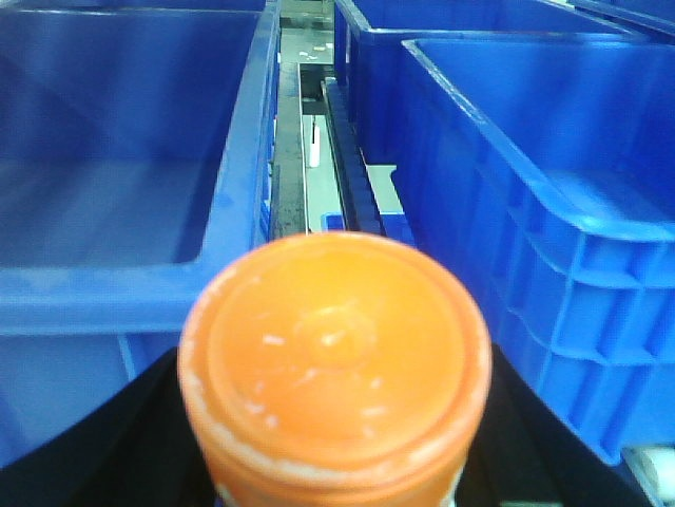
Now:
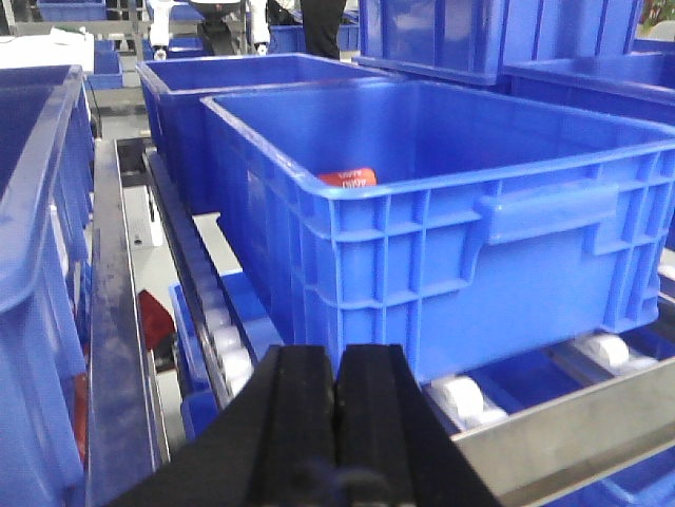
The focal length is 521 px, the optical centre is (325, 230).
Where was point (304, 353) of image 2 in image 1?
on the gripper
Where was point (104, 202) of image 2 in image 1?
[286, 134]
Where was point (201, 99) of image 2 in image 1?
[404, 42]
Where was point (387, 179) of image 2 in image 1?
[592, 158]
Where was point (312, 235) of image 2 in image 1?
[536, 256]
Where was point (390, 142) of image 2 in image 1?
[609, 115]
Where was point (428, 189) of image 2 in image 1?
out of view
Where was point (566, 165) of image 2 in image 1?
out of view
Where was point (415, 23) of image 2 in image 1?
out of view
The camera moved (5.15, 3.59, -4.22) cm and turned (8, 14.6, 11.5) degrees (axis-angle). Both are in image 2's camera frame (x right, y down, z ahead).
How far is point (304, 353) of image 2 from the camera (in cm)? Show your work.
Match in image 1: it moves with the camera, so can't triangulate
Depth ≈ 10.9 cm
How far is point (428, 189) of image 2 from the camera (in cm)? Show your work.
Match in image 1: out of view, so can't triangulate
Depth ≈ 31.2 cm
